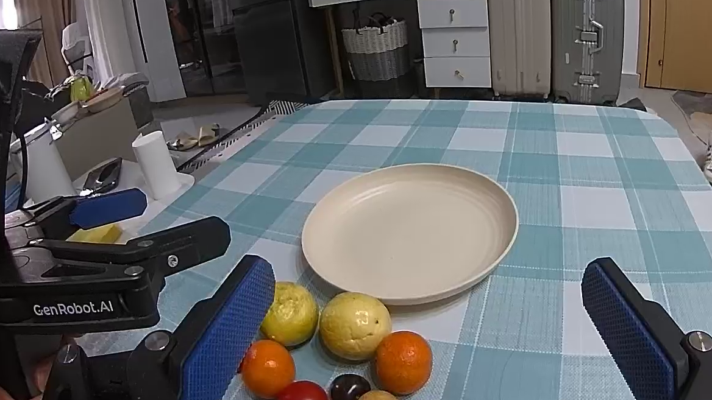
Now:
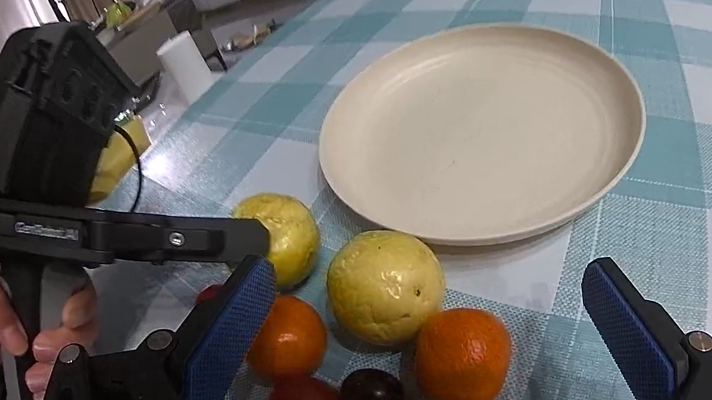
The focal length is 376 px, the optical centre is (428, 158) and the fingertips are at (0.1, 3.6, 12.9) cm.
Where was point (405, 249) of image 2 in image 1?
[368, 298]
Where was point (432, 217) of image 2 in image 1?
[381, 286]
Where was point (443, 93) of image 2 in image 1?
[384, 212]
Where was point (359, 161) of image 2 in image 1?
[331, 254]
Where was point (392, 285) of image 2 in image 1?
[362, 317]
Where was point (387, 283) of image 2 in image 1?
[359, 315]
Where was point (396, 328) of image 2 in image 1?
[365, 342]
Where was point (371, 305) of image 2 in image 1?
[349, 327]
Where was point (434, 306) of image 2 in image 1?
[387, 331]
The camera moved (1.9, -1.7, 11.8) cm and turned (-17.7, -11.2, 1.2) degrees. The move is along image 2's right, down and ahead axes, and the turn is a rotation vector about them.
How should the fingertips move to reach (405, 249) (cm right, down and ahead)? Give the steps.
In image 1: (368, 298)
Lens distortion: too large to triangulate
Depth by eye ≈ 14.4 cm
Right of the camera = (x - centre x) × depth / focal length = (405 - 428) × 14.4 / 376 = -0.9 cm
Down from the camera = (y - centre y) × depth / focal length = (249 - 158) × 14.4 / 376 = 3.5 cm
Offset = (right, down, depth) - fingertips = (-0.9, 3.5, 14.4) - (0.1, 3.6, 12.9) = (-1.0, -0.1, 1.5) cm
Is that point where the fingertips would close? maybe
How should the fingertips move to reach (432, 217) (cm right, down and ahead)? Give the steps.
In image 1: (381, 286)
Lens distortion: too large to triangulate
Depth by eye ≈ 20.0 cm
Right of the camera = (x - centre x) × depth / focal length = (432 - 428) × 20.0 / 376 = 0.2 cm
Down from the camera = (y - centre y) × depth / focal length = (217 - 158) × 20.0 / 376 = 3.1 cm
Offset = (right, down, depth) - fingertips = (0.2, 3.1, 20.0) - (0.1, 3.6, 12.9) = (0.1, -0.5, 7.1) cm
Is that point where the fingertips would close? no
